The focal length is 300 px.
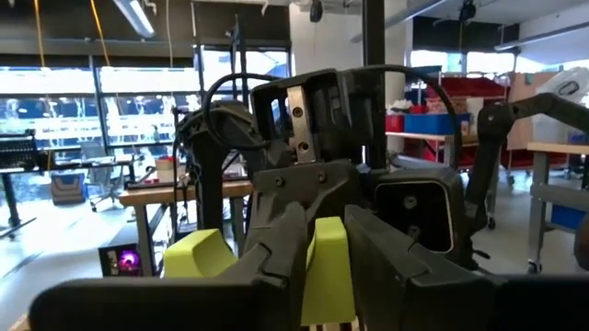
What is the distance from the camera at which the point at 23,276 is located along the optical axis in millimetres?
2563

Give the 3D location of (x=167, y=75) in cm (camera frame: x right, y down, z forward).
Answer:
(-190.9, -136.7, 436.9)

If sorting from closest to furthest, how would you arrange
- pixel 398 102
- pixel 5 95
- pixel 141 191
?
pixel 141 191 → pixel 398 102 → pixel 5 95

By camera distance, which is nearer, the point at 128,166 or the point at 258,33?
the point at 128,166

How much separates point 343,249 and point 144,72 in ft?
16.283

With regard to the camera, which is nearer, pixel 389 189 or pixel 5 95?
pixel 389 189

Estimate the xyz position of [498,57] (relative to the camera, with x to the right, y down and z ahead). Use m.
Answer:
(3.426, -1.896, 5.029)

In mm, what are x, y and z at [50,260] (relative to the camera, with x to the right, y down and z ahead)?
(-2359, 880, 2810)

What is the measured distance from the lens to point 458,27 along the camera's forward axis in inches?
191.43

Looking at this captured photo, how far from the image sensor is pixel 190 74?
443.5 centimetres

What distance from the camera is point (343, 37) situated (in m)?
4.533

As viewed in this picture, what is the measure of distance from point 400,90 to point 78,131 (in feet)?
14.565

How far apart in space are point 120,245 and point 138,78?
3.199 meters

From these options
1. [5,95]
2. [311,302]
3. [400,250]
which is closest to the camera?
[400,250]

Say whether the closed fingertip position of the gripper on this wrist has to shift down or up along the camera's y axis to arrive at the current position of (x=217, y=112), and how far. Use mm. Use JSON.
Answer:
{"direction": "up", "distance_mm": 96}

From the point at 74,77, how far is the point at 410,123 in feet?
14.488

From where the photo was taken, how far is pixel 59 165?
3.646 meters

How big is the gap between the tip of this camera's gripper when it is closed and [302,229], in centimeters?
2.7

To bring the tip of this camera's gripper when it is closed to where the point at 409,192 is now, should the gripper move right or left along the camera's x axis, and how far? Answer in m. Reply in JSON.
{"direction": "right", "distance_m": 0.057}

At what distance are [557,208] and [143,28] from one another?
468.4 cm

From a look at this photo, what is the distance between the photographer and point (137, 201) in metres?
1.684

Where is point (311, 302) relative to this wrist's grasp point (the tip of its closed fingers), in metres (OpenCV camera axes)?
(-0.006, 0.024, -0.015)

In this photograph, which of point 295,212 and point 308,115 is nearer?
point 295,212

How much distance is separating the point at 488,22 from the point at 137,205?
19.169 feet

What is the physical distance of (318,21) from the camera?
174.87 inches

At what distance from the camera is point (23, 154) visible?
3435 mm

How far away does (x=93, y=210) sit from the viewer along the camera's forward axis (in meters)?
4.190
